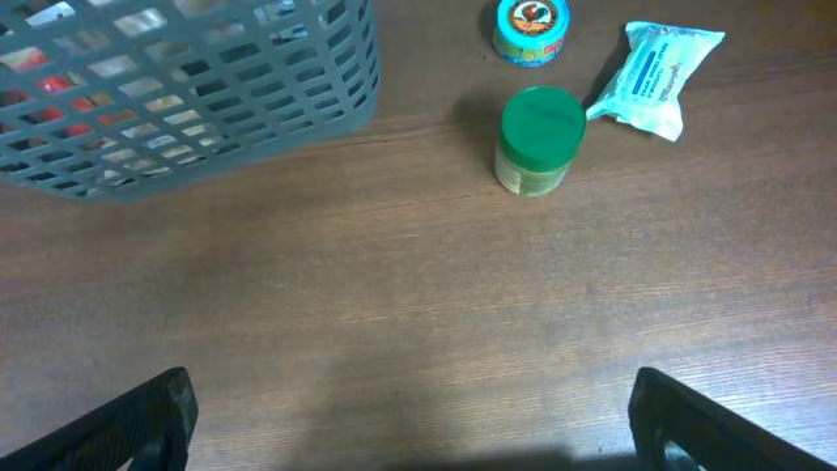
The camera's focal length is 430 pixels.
<question>With x set to the white-blue pouch at (670, 47)'s center column, would img[:, :x] contain the green-lidded jar at (544, 119)'s center?
[A] yes
[B] no</question>
<answer>[A] yes</answer>
<question>Does a push to the left in the image carry the green-lidded jar at (544, 119) toward or away from the white-blue pouch at (670, 47)?
[A] toward
[B] away from</question>
<answer>[B] away from</answer>
<question>If the photo is cropped starting at the lower edge, would the green-lidded jar at (544, 119) be removed before the white-blue pouch at (670, 47)?
[A] no
[B] yes</question>
<answer>[B] yes</answer>
